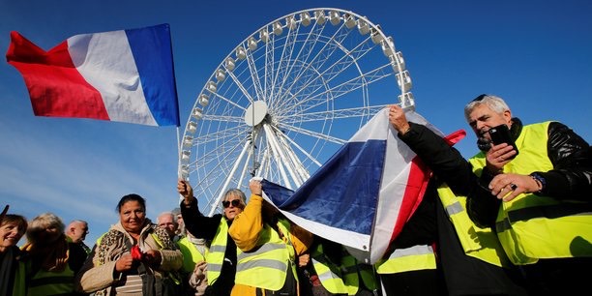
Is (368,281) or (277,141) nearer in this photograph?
(368,281)

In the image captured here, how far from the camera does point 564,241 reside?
1.80 m

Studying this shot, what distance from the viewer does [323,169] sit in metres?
3.60

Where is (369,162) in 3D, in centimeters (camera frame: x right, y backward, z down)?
(63, -324, 12)

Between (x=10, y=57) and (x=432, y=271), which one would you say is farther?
(x=10, y=57)

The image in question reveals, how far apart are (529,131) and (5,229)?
13.1 ft

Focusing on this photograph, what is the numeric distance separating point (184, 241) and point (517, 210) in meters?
3.61

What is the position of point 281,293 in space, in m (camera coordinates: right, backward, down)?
(-0.13, -3.15, 1.22)

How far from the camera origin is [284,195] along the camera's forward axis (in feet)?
13.6

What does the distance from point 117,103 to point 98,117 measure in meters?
0.26

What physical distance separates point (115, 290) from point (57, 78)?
2687 millimetres

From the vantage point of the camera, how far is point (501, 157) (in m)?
2.03

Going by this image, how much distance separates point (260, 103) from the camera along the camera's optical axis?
1494 cm

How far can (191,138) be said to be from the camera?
14914 mm

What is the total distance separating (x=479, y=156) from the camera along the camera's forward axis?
8.71 feet

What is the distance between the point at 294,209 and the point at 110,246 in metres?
1.64

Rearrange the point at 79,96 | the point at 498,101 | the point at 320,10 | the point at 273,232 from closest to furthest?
the point at 498,101 < the point at 273,232 < the point at 79,96 < the point at 320,10

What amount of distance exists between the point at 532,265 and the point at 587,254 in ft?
0.87

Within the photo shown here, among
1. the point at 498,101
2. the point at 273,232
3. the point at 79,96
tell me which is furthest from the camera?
the point at 79,96

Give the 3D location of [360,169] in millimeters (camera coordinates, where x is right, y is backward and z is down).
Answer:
(567, -3324, 192)

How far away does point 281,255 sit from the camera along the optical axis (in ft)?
10.9

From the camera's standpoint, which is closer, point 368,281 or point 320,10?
point 368,281

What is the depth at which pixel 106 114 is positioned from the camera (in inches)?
173
